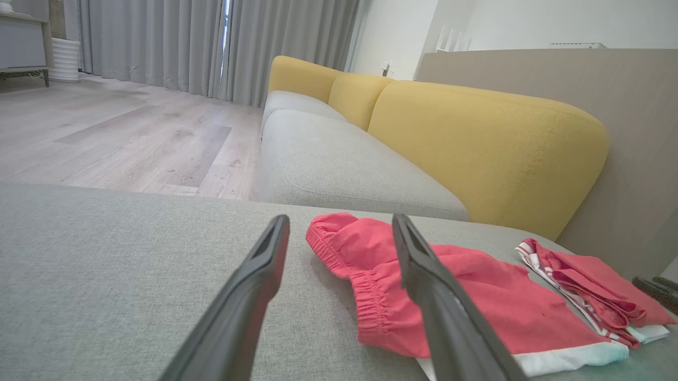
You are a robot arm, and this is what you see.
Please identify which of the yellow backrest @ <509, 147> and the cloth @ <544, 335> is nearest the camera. the cloth
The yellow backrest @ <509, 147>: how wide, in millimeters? approx. 409 millimeters
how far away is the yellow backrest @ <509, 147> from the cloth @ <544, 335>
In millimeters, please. approx. 605 millimeters
